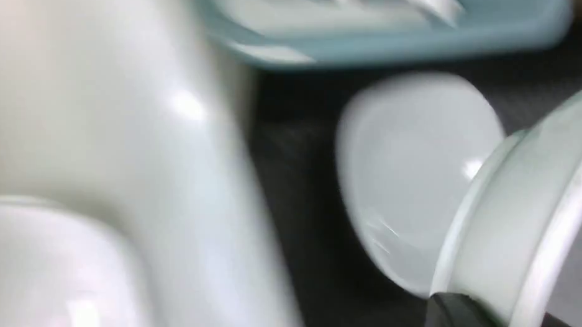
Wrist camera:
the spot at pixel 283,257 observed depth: 350 mm
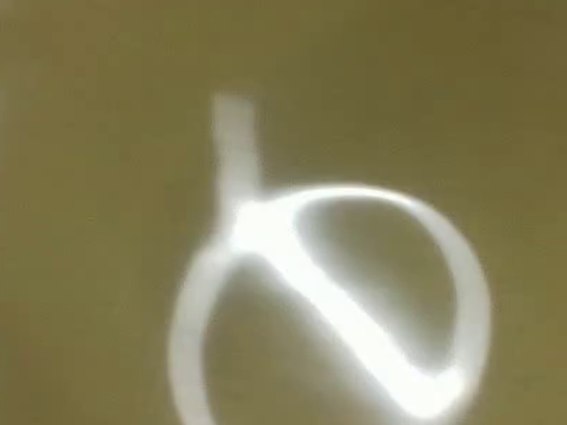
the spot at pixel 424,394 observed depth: 263 mm
